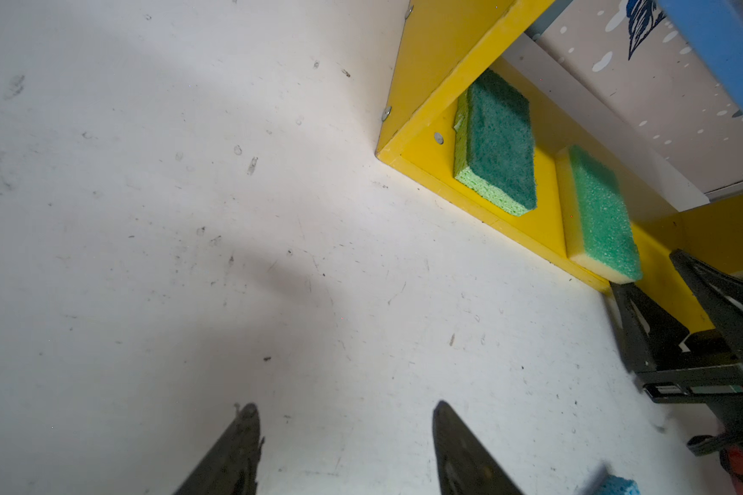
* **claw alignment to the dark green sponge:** 118 mm right, 58 mm up
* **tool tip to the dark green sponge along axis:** 171 mm
